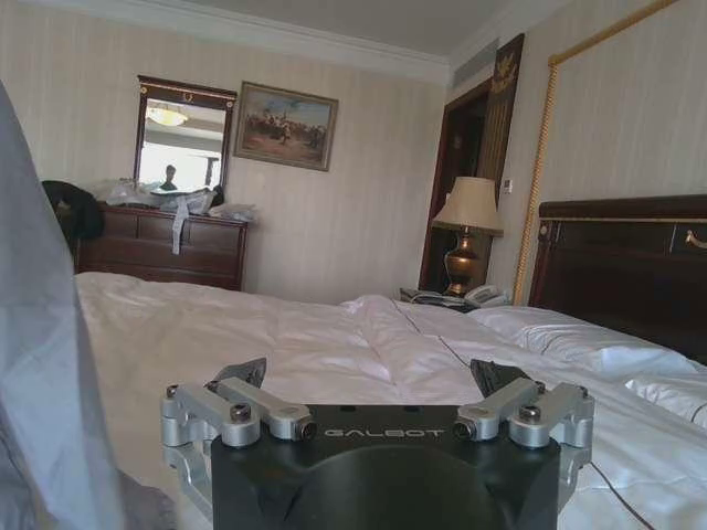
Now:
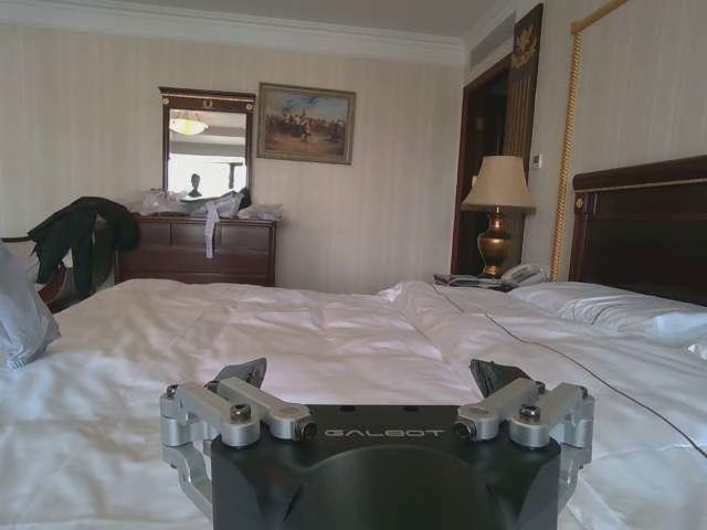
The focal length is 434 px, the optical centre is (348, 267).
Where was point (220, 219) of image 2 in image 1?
[190, 215]
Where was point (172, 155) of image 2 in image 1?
[147, 144]
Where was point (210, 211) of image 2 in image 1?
[180, 206]
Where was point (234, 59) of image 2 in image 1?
[218, 55]
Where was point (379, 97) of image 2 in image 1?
[361, 108]
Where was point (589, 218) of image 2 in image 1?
[552, 245]
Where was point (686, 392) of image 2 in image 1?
[613, 431]
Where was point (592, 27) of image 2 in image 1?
[567, 62]
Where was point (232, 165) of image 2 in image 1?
[210, 159]
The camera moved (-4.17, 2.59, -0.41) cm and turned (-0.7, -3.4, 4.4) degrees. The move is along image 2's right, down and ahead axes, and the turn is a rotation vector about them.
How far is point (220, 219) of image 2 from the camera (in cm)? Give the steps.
Same point in image 1: (190, 215)
Lens distortion: small
Corrected for the turn = (190, 215) rotated by (0.7, 3.4, -4.4) degrees = (215, 222)
Shift in x = 215 − 220 = -5 px, too small to triangulate
Estimated depth ≈ 320.8 cm
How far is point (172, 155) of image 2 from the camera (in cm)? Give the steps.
Same point in image 1: (147, 144)
Lens distortion: small
Corrected for the turn = (147, 144) rotated by (0.7, 3.4, -4.4) degrees = (168, 156)
Shift in x = 168 − 172 = -4 px, too small to triangulate
Estimated depth ≈ 352.5 cm
